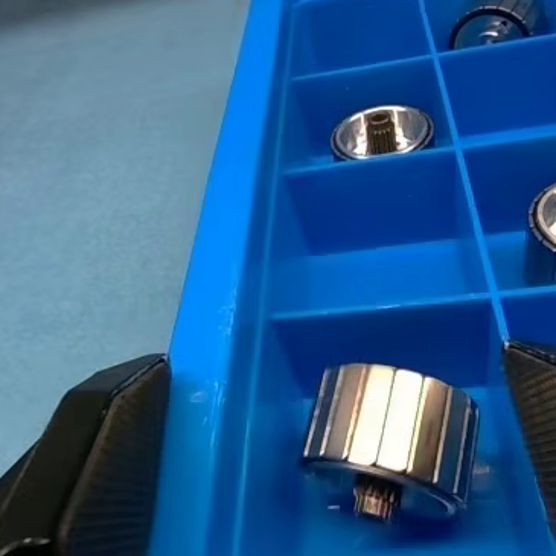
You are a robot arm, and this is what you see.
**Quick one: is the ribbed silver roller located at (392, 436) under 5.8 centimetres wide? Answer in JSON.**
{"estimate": true}

